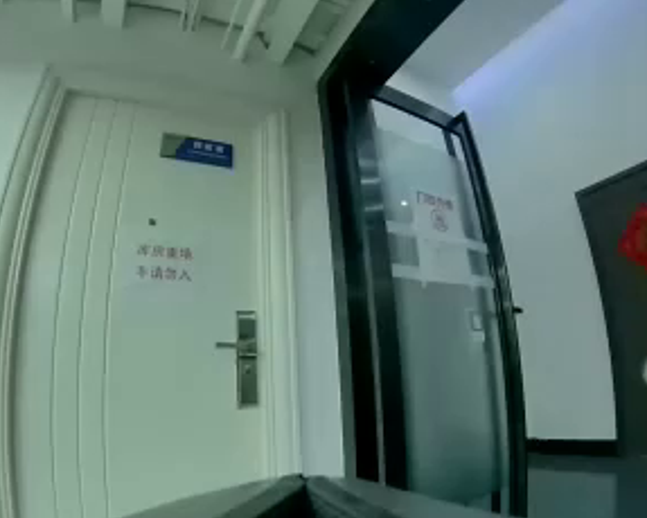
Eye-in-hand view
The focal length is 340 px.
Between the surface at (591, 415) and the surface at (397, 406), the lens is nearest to the surface at (397, 406).
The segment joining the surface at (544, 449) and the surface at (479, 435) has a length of 3.09m.
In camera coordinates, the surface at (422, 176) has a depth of 1.75m.
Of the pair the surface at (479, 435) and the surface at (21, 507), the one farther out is the surface at (479, 435).
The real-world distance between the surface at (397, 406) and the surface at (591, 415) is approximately 3.44m.
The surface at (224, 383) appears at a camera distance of 1.07m.
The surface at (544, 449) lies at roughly 3.25m from the camera.
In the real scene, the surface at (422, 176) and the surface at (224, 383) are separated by 1.39m, point to point.
